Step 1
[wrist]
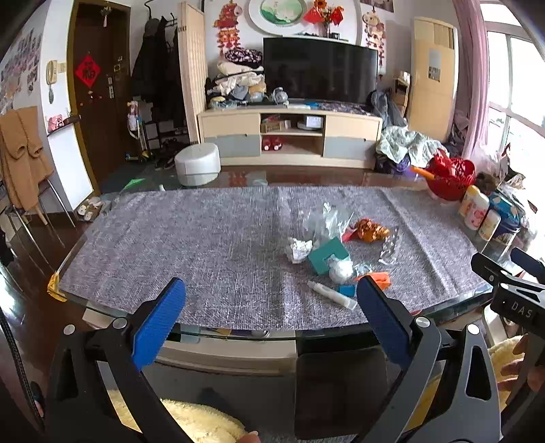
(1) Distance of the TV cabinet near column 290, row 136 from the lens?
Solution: The distance from the camera to the TV cabinet near column 290, row 136 is 1.740 m.
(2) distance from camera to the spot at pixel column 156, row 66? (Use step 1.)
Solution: The scene depth at the spot at pixel column 156, row 66 is 1.380 m.
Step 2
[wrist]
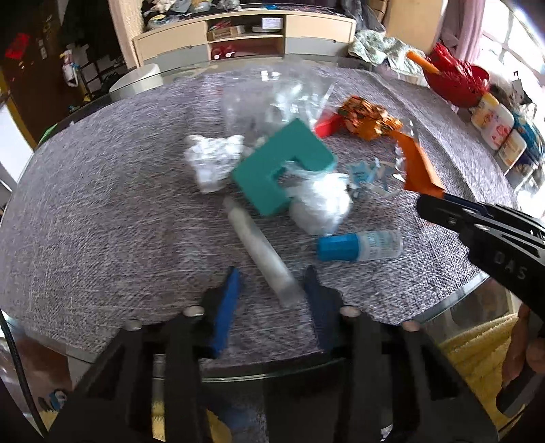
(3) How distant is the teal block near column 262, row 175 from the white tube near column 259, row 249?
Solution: The vector from the white tube near column 259, row 249 to the teal block near column 262, row 175 has a length of 0.046 m.
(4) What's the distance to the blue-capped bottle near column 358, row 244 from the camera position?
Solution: The blue-capped bottle near column 358, row 244 sits 0.121 m from the camera.
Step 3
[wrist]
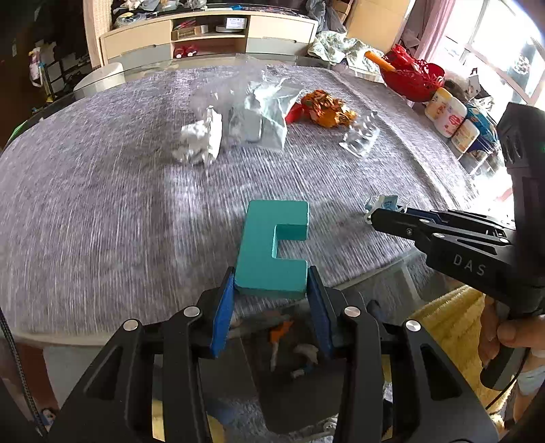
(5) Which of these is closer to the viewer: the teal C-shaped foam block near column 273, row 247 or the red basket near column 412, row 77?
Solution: For the teal C-shaped foam block near column 273, row 247 versus the red basket near column 412, row 77, closer to the camera is the teal C-shaped foam block.
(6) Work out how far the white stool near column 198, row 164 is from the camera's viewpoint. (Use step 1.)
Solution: The camera is separated from the white stool near column 198, row 164 by 1.244 m.
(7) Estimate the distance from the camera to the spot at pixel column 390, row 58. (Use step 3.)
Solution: The spot at pixel column 390, row 58 sits 0.390 m from the camera.
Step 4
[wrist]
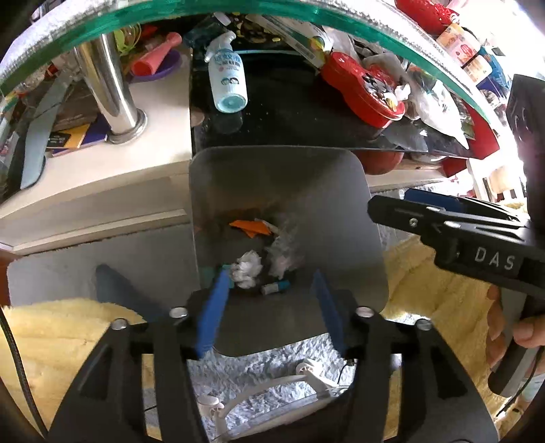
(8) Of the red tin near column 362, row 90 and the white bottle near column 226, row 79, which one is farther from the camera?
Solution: Of the white bottle near column 226, row 79 and the red tin near column 362, row 90, the one with the larger depth is the red tin.
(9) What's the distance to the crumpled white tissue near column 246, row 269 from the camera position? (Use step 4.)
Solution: Looking through the camera, the crumpled white tissue near column 246, row 269 is about 0.173 m away.
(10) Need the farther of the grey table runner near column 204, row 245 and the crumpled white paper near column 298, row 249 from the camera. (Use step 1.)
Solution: Of the grey table runner near column 204, row 245 and the crumpled white paper near column 298, row 249, the more remote from the camera is the grey table runner.
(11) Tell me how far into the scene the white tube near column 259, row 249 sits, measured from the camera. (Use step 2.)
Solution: The picture puts the white tube near column 259, row 249 at a depth of 0.129 m.
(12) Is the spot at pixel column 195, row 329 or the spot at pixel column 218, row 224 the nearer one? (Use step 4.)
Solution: The nearer to the camera, of the spot at pixel column 195, row 329 and the spot at pixel column 218, row 224, is the spot at pixel column 195, row 329.
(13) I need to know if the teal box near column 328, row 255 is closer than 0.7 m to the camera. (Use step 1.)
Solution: Yep.
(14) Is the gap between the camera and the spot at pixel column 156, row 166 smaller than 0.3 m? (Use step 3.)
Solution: Yep.
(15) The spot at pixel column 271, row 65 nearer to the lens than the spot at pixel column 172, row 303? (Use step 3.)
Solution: Nope.
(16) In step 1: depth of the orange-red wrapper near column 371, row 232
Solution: The depth of the orange-red wrapper near column 371, row 232 is 0.380 m.
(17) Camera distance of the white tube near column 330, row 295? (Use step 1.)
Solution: Relative to the camera, the white tube near column 330, row 295 sits at a depth of 0.302 m.
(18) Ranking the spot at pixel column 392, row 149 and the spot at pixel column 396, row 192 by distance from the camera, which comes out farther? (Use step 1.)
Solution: Between the spot at pixel column 392, row 149 and the spot at pixel column 396, row 192, the object deeper in the scene is the spot at pixel column 392, row 149.
